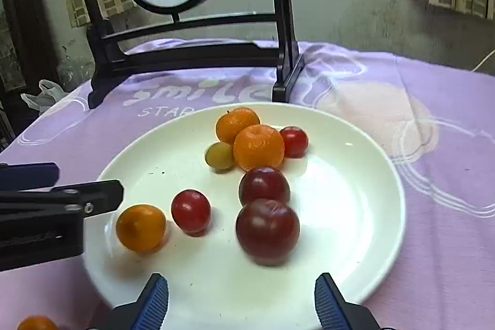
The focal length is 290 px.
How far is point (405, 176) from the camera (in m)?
0.236
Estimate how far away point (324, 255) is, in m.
0.196
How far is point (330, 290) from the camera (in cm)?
10.3
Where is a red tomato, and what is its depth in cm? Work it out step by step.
Position in the image: (191, 209)
Edge pixels: (176, 195), (207, 227)
Span in the image = sqrt((207 - 176)**2 + (227 - 195)**2) = 45 px
Physical span ~ 3.3 cm
Distance = focal length * physical span / span in the image = 290 * 3.3 / 45 = 21.3 cm
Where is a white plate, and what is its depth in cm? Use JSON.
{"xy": [228, 301], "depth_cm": 18.3}
